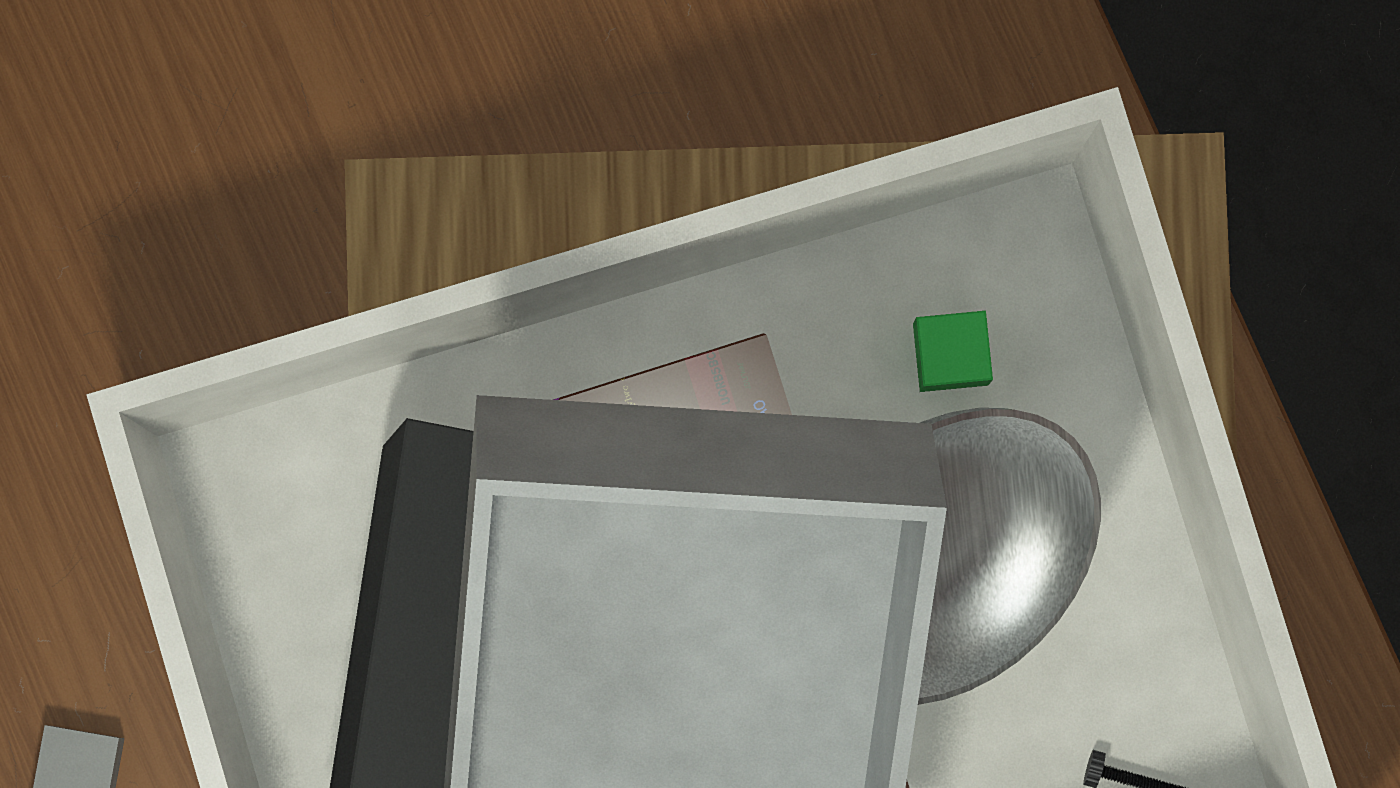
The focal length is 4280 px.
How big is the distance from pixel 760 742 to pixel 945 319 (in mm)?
203

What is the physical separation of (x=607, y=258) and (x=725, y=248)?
7.1cm

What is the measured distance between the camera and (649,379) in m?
1.599

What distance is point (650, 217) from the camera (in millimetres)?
1713

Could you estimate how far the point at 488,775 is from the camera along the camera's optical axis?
1576 millimetres

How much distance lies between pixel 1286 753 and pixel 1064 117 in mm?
253

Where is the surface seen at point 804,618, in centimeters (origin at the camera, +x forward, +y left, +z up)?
(154.8, -3.8, -8.1)

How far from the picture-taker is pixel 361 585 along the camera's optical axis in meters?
1.655

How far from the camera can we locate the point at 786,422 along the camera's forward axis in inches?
59.20

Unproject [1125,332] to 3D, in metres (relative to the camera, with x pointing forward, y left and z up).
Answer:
(1.705, -0.169, 0.024)

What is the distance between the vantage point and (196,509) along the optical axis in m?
1.699

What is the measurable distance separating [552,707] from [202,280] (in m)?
0.262

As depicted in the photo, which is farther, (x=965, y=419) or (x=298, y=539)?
(x=298, y=539)

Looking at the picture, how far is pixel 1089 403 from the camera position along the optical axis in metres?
1.704

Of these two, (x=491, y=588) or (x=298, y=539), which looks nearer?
(x=491, y=588)

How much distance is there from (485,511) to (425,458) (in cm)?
17.0

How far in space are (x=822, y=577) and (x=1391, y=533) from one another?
3.501 feet

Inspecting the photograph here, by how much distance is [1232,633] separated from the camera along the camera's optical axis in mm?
1656

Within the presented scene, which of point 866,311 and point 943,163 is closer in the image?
point 943,163

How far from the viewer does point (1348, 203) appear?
8.394ft

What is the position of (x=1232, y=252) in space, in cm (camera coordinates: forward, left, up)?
(255.6, -31.8, 8.4)
